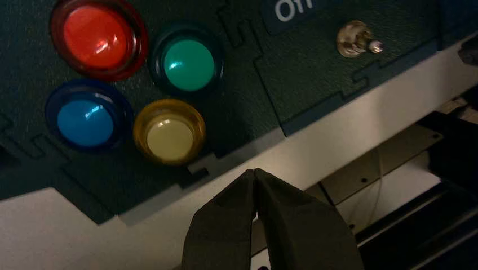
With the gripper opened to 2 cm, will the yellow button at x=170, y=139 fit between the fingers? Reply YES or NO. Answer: NO.
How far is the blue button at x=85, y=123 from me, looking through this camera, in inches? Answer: Approximately 3.9 in.
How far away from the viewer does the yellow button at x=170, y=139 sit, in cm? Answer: Approximately 11.0 cm.
